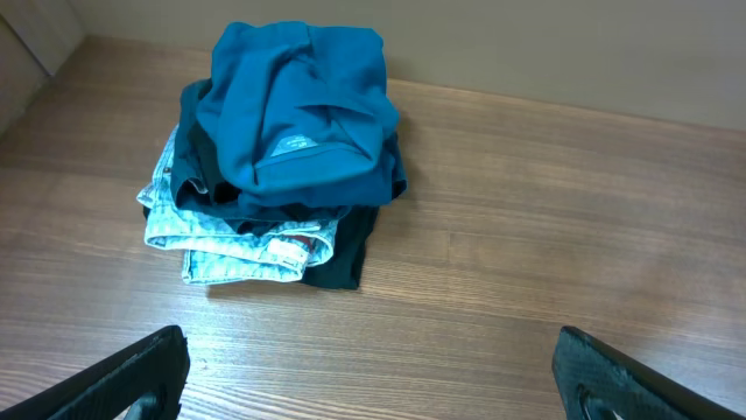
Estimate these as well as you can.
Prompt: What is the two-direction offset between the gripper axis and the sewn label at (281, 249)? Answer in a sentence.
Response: To center the sewn label at (281, 249) on the tool axis, the gripper moves 3.9 in to the left and 5.8 in down.

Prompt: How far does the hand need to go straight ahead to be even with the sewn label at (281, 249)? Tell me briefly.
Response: 11.1 in more.

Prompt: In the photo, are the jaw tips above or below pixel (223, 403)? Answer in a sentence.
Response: In the photo, the jaw tips are above pixel (223, 403).

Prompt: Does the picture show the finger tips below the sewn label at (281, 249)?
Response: Yes.

